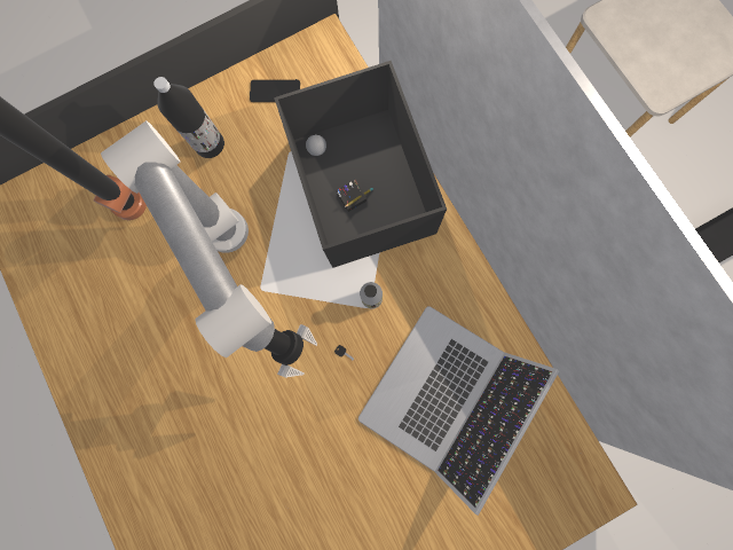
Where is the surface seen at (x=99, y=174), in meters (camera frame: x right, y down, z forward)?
(-0.631, -0.236, 1.138)

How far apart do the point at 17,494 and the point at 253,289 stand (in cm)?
139.2

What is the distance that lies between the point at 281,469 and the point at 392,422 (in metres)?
0.308

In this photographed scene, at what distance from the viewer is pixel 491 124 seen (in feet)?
4.064

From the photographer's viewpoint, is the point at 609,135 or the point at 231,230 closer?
the point at 609,135

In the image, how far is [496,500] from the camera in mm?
1200

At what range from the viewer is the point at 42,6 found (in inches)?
86.98

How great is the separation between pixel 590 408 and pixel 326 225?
3.573 ft

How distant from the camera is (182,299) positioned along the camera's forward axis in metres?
1.317

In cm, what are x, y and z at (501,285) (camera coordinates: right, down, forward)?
(36.1, 2.9, 129.3)

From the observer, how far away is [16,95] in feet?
6.999

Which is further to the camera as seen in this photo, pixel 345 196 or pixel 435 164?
pixel 435 164

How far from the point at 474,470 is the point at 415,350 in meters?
0.322

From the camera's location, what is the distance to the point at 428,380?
1.243 m

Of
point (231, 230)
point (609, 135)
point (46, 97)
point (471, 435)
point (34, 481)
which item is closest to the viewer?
point (609, 135)

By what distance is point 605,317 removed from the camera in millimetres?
1203

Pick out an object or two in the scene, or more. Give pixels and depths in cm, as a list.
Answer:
- phone [270, 89]: 140.9 cm
- box [351, 195]: 132.6 cm
- bottle [371, 295]: 115.6 cm

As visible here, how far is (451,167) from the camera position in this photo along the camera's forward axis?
66.62 inches
